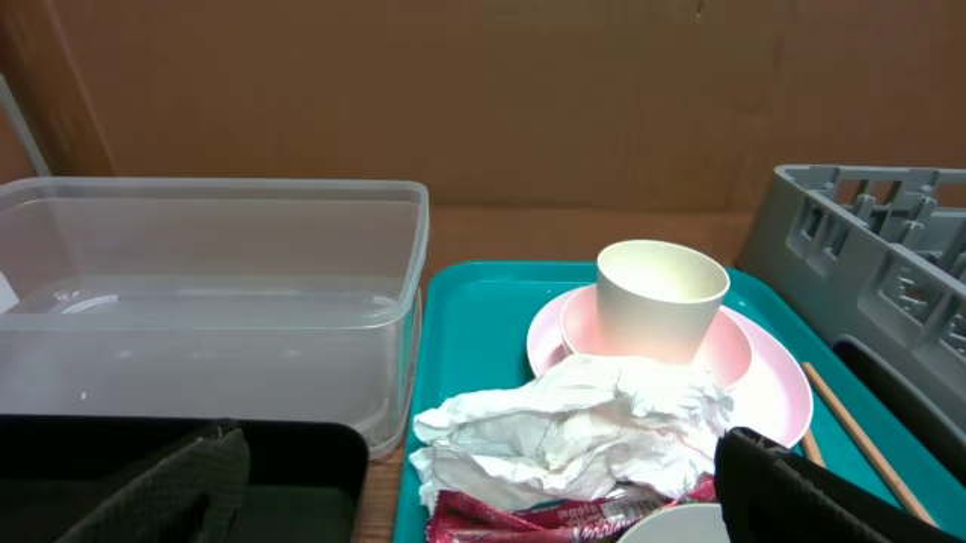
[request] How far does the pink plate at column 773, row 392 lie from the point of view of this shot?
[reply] About 32.1 cm.
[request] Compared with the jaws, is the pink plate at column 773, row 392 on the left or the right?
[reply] From what I can see, right.
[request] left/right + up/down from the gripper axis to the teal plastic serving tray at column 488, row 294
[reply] Move the gripper 0.3 cm right and 13.8 cm down.
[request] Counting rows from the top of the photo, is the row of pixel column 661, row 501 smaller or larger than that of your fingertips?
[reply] The row number is larger for pixel column 661, row 501.
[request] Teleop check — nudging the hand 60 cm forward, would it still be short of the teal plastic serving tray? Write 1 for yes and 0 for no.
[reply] 0
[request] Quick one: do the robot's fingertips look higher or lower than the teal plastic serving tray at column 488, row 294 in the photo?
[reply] The robot's fingertips are lower in the photo.
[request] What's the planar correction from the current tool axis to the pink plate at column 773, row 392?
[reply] To center the pink plate at column 773, row 392 on the tool axis, the gripper moves 19.1 cm right and 14.0 cm down.
